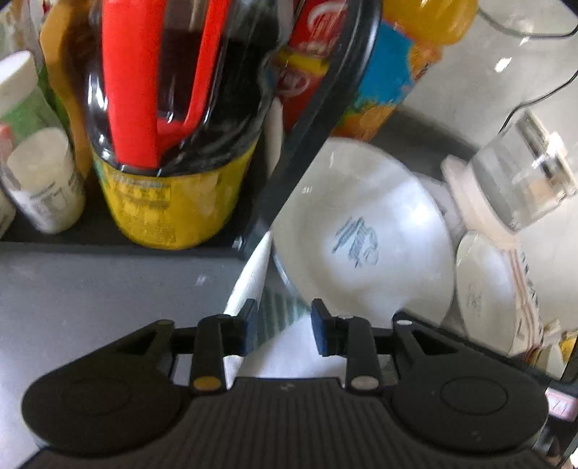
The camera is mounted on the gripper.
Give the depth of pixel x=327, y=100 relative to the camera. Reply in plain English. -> Pixel x=327, y=100 sits 8.2 cm from the camera.
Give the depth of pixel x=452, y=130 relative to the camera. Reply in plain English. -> Pixel x=452, y=130 sits 39.6 cm from the camera.
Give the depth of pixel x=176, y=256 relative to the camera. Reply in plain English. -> Pixel x=176, y=256 sits 19.8 cm from the camera.
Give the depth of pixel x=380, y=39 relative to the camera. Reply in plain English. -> Pixel x=380, y=39 sits 17.4 cm from the camera.
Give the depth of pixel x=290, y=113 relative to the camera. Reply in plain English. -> Pixel x=290, y=113 sits 25.5 cm from the camera.
